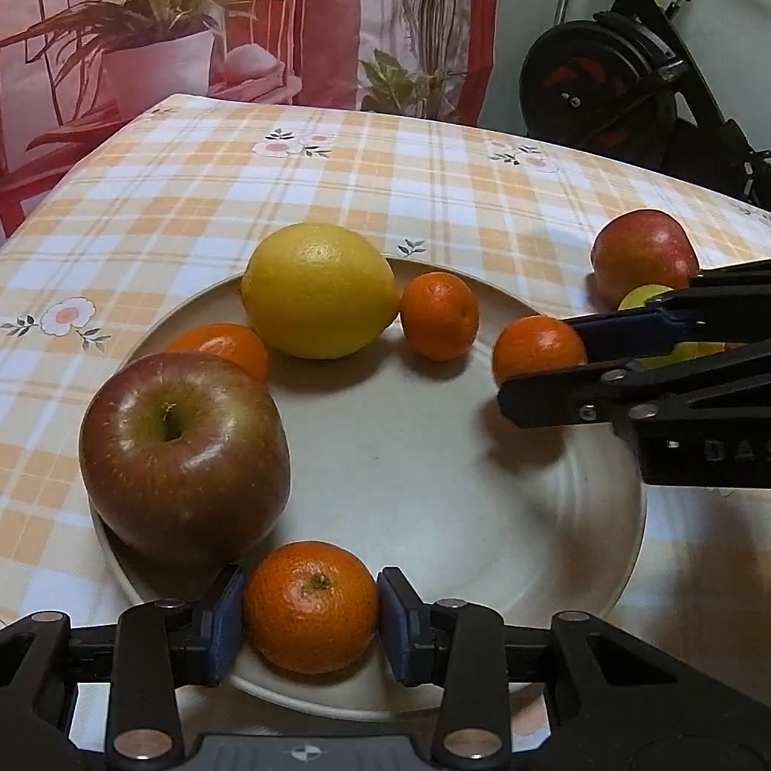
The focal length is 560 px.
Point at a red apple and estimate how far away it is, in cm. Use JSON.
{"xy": [645, 251], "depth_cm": 22.9}
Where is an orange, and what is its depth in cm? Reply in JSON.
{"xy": [311, 607], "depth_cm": 13.2}
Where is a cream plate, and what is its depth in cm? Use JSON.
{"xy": [424, 456], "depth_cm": 20.7}
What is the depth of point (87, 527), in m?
0.192
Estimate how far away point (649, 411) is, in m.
0.118
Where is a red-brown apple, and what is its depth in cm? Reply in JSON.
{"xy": [183, 456], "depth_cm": 13.9}
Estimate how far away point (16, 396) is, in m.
0.230
